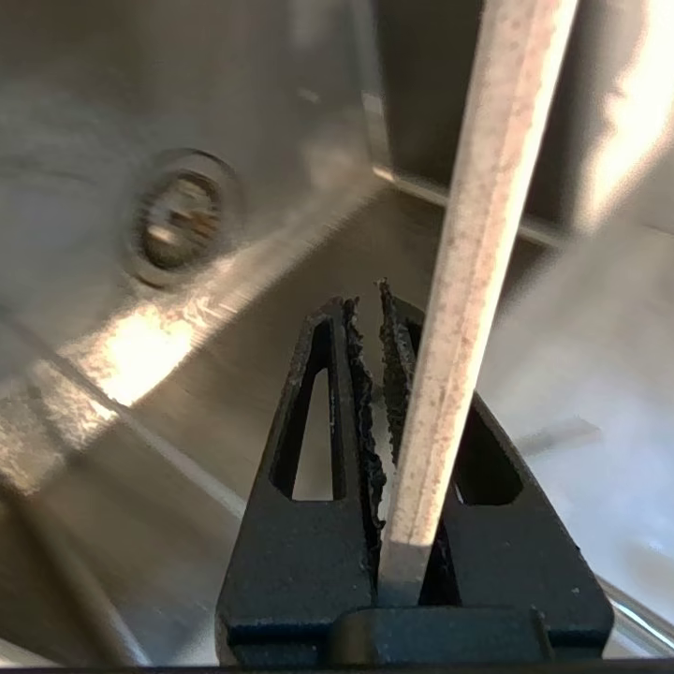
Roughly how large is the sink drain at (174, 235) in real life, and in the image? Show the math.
Actual size ≈ 11.4 cm
Endpoints: (154, 285), (208, 155)
Size in pixels = √((208 - 154)² + (285 - 155)²) = 141 px
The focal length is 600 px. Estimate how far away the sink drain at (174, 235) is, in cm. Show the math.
Depth = focal length · actual size / size in pixels = 600 · 11.4 / 141 = 48.5 cm
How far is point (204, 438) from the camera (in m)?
0.492
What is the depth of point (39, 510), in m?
0.472
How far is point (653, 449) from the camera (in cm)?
51.8
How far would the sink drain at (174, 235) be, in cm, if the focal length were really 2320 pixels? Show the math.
Depth = focal length · actual size / size in pixels = 2320 · 11.4 / 141 = 187.6 cm
